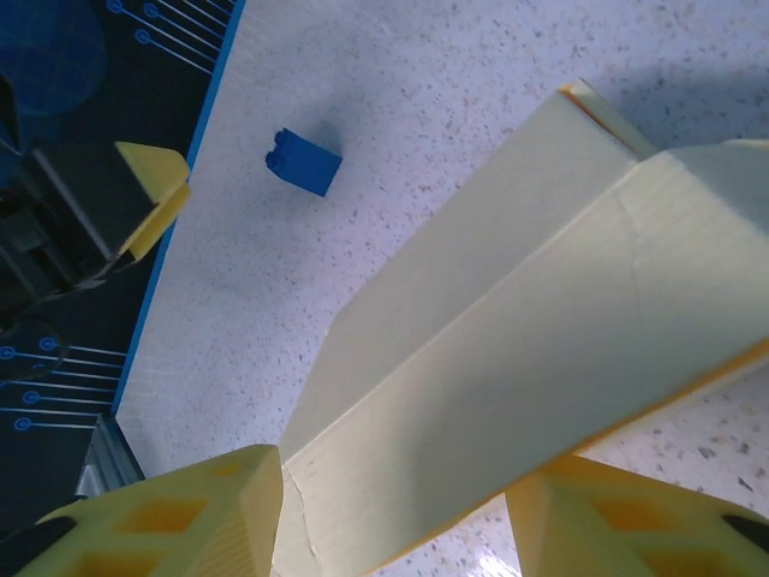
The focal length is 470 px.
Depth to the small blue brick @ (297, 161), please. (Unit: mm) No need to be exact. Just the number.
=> 328
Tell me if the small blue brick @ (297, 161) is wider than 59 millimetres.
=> nope
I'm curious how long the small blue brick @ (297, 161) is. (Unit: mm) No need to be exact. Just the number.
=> 46
